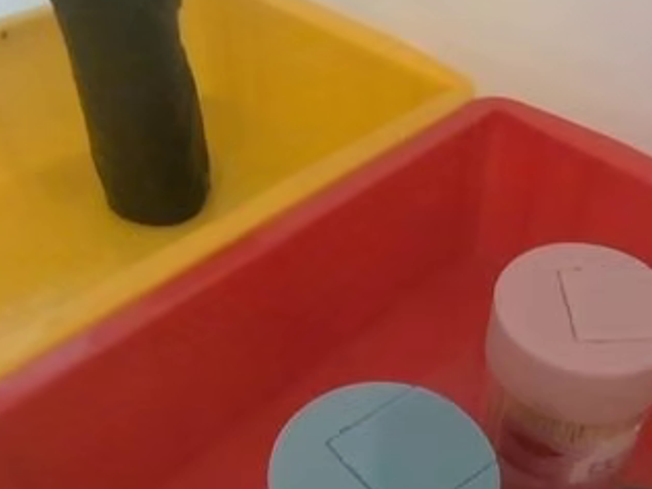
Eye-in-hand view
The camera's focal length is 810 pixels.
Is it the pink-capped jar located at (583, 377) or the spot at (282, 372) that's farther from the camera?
spot at (282, 372)
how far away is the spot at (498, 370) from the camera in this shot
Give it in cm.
21.2
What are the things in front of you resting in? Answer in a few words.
Red and yellow plastic bins
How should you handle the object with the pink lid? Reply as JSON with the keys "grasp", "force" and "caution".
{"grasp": "from above, around the sides of the lid", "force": "gentle but firm", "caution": "keep it upright and avoid knocking its neighbour or the bin wall"}
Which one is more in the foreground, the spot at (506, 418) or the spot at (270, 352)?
spot at (506, 418)
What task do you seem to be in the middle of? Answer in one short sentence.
I seem to be moving or sorting lidded containers between coloured bins.
